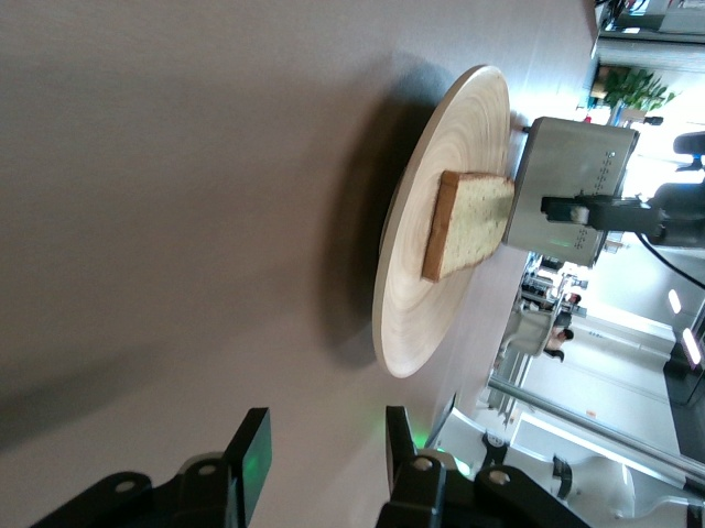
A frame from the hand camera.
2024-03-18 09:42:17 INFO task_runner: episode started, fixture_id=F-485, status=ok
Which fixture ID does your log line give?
F-485
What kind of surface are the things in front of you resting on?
They are on a smooth, plain greyish-brown tabletop.
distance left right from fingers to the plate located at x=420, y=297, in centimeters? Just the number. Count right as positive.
8.1
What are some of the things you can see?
bread slice, round wooden plate, toaster, gripper fingers, plant, people
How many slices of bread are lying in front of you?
one
